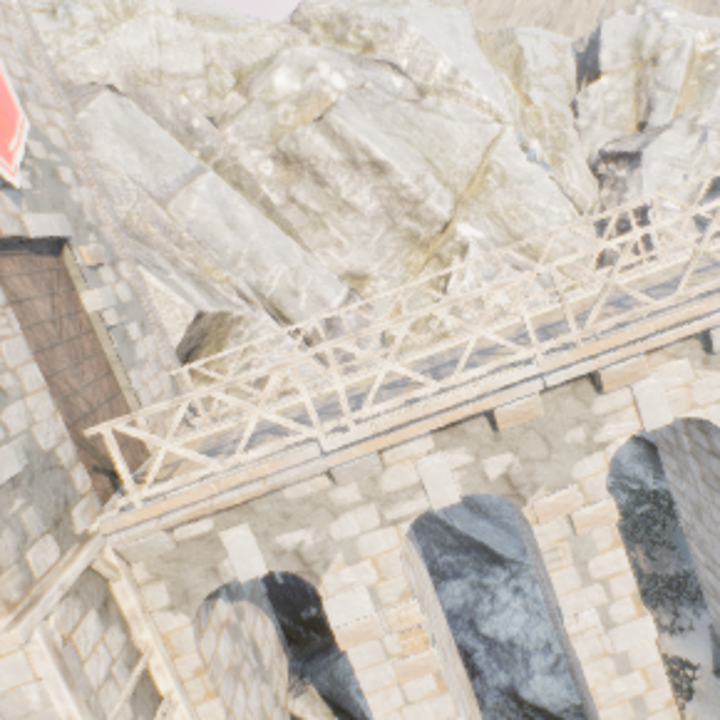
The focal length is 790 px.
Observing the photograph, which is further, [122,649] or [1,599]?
[122,649]

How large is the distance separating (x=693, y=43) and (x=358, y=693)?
27629 mm

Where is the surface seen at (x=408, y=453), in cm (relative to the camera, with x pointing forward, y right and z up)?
(1062, 69, -123)

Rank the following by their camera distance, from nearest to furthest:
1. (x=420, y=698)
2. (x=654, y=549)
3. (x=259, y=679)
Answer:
(x=420, y=698) < (x=259, y=679) < (x=654, y=549)

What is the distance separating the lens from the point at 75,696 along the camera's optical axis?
8619mm

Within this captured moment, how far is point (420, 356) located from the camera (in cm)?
1383

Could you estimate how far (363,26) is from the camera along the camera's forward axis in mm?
30743

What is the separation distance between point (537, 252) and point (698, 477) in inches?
612

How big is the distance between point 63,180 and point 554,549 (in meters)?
10.5

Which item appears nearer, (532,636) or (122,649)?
(122,649)

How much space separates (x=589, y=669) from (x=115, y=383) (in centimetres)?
888

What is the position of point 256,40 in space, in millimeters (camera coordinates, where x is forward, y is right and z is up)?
(28421, -3497, 11303)

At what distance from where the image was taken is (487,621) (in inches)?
647

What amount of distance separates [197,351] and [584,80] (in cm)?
2268

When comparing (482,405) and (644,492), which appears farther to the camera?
(644,492)

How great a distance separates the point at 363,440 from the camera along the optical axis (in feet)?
34.3

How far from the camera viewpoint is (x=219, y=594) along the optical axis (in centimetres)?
1278

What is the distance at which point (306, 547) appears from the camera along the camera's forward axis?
10860mm

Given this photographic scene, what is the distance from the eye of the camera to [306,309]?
73.7 ft

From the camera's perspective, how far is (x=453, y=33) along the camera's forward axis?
103 feet

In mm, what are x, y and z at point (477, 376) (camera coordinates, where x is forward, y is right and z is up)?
(10809, 1664, -209)

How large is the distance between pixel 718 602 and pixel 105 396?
11.5 metres

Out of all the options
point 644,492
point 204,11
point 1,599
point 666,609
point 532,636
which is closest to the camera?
point 1,599
